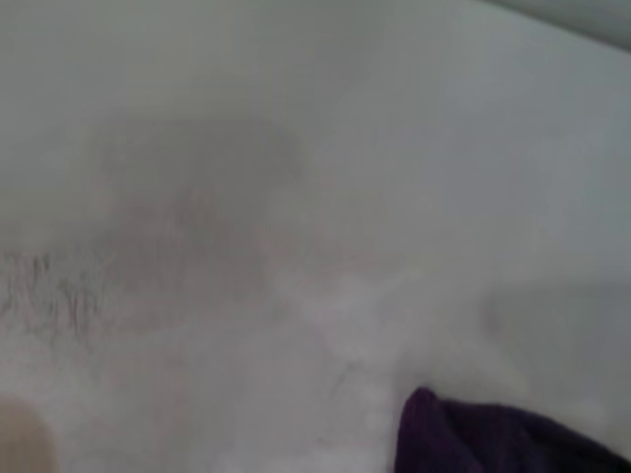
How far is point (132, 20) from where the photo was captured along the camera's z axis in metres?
0.35

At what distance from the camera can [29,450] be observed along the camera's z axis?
0.839ft

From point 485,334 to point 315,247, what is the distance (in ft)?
0.29

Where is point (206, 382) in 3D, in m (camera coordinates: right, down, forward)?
(-0.051, 0.064, 0.266)

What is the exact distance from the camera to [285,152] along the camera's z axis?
1.030 feet

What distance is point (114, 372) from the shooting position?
0.27 m

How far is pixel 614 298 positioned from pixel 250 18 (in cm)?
24.8

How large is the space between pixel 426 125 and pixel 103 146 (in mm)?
171

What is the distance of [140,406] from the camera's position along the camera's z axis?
0.26 metres

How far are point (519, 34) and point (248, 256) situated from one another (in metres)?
0.20

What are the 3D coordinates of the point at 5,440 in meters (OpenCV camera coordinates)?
(-0.135, 0.087, 0.257)

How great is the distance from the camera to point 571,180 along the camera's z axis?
0.31 meters

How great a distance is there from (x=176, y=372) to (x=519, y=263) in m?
0.17

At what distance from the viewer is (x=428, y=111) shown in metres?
0.32

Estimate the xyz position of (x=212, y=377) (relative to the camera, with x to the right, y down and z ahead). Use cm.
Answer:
(-4.9, 6.3, 26.7)

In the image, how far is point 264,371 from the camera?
26.8 cm

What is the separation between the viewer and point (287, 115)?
1.060 ft

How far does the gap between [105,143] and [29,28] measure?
9.6 cm
